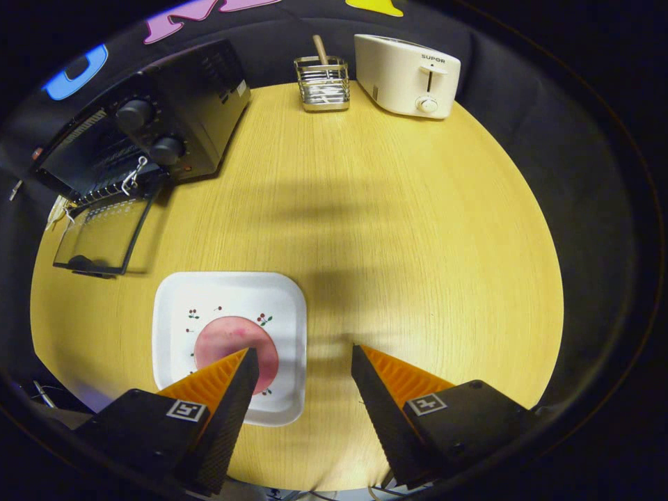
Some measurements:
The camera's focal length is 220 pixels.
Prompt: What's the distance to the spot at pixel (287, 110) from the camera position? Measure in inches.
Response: 11.8 in

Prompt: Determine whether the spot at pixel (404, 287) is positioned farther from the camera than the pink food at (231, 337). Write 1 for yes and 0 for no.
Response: 1

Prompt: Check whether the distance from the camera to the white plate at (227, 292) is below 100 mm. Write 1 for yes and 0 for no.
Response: 0

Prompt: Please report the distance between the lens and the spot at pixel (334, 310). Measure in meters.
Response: 0.190 m

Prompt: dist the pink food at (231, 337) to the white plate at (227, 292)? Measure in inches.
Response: 2.0 in

